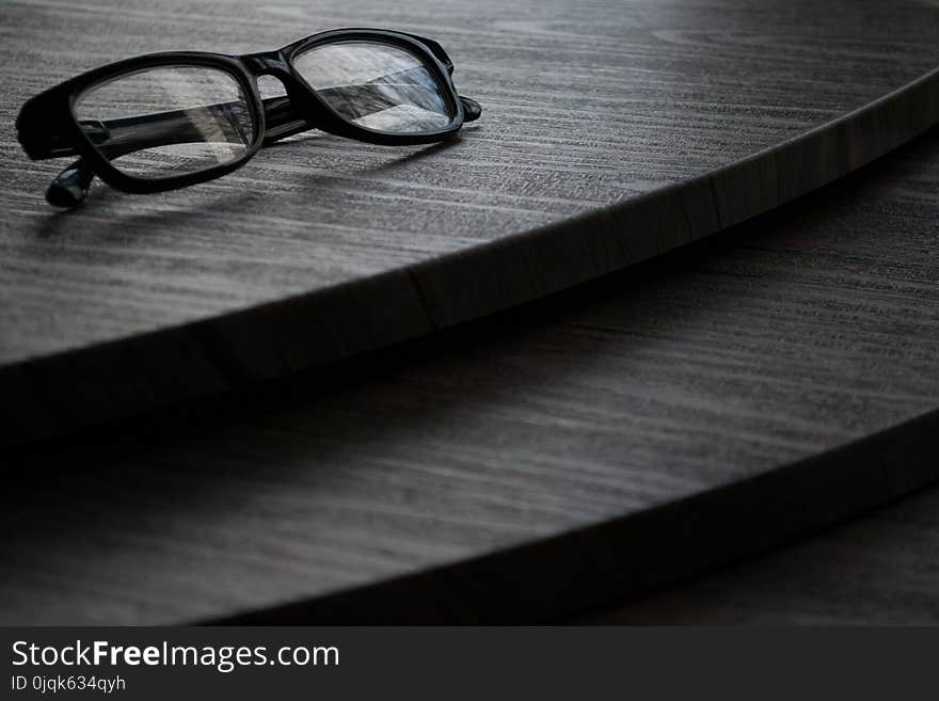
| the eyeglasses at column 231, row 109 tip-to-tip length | 5.2 inches |
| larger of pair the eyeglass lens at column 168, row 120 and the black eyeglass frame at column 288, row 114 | the black eyeglass frame |
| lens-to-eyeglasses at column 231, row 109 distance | 18.1 inches |
